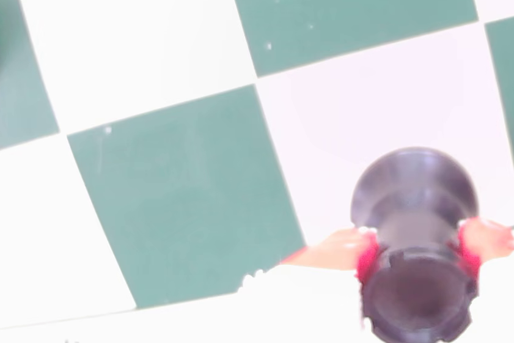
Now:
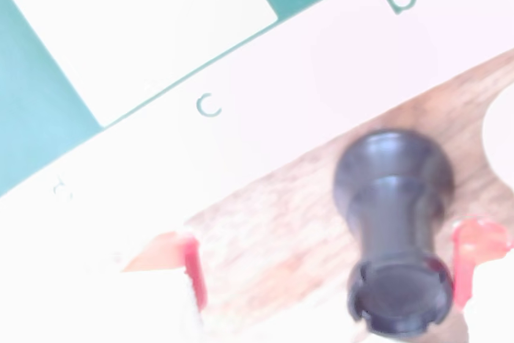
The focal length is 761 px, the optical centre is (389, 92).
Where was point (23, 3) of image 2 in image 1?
[277, 132]
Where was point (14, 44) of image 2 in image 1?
[247, 168]
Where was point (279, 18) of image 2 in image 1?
out of view
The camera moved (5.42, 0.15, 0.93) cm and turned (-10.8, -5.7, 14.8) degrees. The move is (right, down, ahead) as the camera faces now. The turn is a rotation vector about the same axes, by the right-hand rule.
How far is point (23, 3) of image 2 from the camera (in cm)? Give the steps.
In image 1: (277, 132)
Lens distortion: too large to triangulate
Depth ≈ 11.2 cm
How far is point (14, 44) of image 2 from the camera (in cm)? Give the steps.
In image 1: (247, 168)
Lens distortion: too large to triangulate
Depth ≈ 11.5 cm
